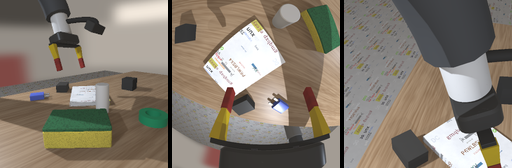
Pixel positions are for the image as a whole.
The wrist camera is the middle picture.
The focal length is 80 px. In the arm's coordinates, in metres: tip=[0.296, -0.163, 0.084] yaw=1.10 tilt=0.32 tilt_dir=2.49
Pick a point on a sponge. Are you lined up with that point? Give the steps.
Sponge: pixel (322, 28)
Going straight down, the gripper lands at: (265, 70)
Error right in the picture ≈ 0.128 m
Error up in the picture ≈ 0.115 m
Picture right, in the arm's axes = (cos(yaw), sin(yaw)) = (cos(1.10), sin(1.10)) = (0.454, 0.891)
Picture up, in the arm's axes = (-sin(yaw), cos(yaw)) = (-0.891, 0.454)
Move = error right × picture right + error up × picture up = 0.128 × (0.454, 0.891) + 0.115 × (-0.891, 0.454) = (-0.044, 0.166) m
Target = tip + move = (0.296, -0.163) + (-0.044, 0.166) = (0.252, 0.003) m
Length of the move = √((-0.044)² + 0.166²) = 0.172 m
Lined up (within 0.02 m)? 0.172 ≥ 0.02, so no
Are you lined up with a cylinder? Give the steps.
Cylinder: pixel (286, 16)
Going straight down, the gripper lands at: (265, 70)
Error right in the picture ≈ 0.027 m
Error up in the picture ≈ 0.109 m
Picture right, in the arm's axes = (cos(yaw), sin(yaw)) = (cos(1.10), sin(1.10)) = (0.454, 0.891)
Picture up, in the arm's axes = (-sin(yaw), cos(yaw)) = (-0.891, 0.454)
Move = error right × picture right + error up × picture up = 0.027 × (0.454, 0.891) + 0.109 × (-0.891, 0.454) = (-0.085, 0.074) m
Target = tip + move = (0.296, -0.163) + (-0.085, 0.074) = (0.211, -0.089) m
Length of the move = √((-0.085)² + 0.074²) = 0.113 m
Lined up (within 0.02 m)? 0.113 ≥ 0.02, so no
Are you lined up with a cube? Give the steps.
Cube: pixel (185, 33)
Going straight down, the gripper lands at: (265, 70)
Error right in the picture ≈ -0.183 m
Error up in the picture ≈ 0.117 m
Picture right, in the arm's axes = (cos(yaw), sin(yaw)) = (cos(1.10), sin(1.10)) = (0.454, 0.891)
Picture up, in the arm's axes = (-sin(yaw), cos(yaw)) = (-0.891, 0.454)
Move = error right × picture right + error up × picture up = -0.183 × (0.454, 0.891) + 0.117 × (-0.891, 0.454) = (-0.187, -0.110) m
Target = tip + move = (0.296, -0.163) + (-0.187, -0.110) = (0.109, -0.273) m
Length of the move = √((-0.187)² + (-0.110)²) = 0.217 m
Lined up (within 0.02 m)? 0.217 ≥ 0.02, so no
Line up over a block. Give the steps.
Block: pixel (243, 105)
Going straight down, the gripper lands at: (265, 70)
Error right in the picture ≈ -0.061 m
Error up in the picture ≈ -0.094 m
Picture right, in the arm's axes = (cos(yaw), sin(yaw)) = (cos(1.10), sin(1.10)) = (0.454, 0.891)
Picture up, in the arm's axes = (-sin(yaw), cos(yaw)) = (-0.891, 0.454)
Move = error right × picture right + error up × picture up = -0.061 × (0.454, 0.891) + (-0.094) × (-0.891, 0.454) = (0.056, -0.097) m
Target = tip + move = (0.296, -0.163) + (0.056, -0.097) = (0.352, -0.260) m
Length of the move = √(0.056² + (-0.097)²) = 0.112 m
Lined up already (within 0.02 m)? 0.112 ≥ 0.02, so no
